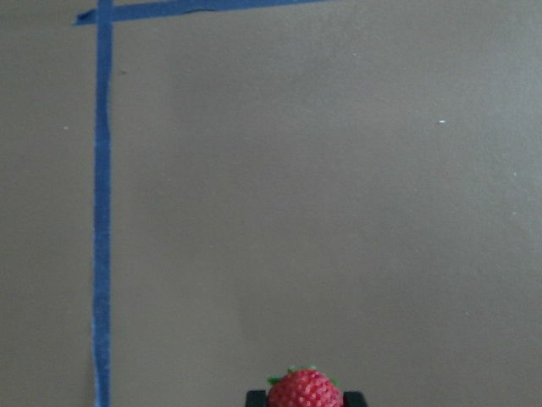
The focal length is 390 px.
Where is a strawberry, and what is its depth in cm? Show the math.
Position in the image: (303, 387)
Opposite edges: (272, 386), (336, 386)
Apparent size = 336 - 272 = 64 px
True size ≈ 2.4 cm
Distance = focal length × true size / apparent size = 390 × 2.4 / 64 = 14.6 cm
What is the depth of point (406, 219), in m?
0.219
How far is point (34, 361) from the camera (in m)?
0.236
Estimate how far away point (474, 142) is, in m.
0.220
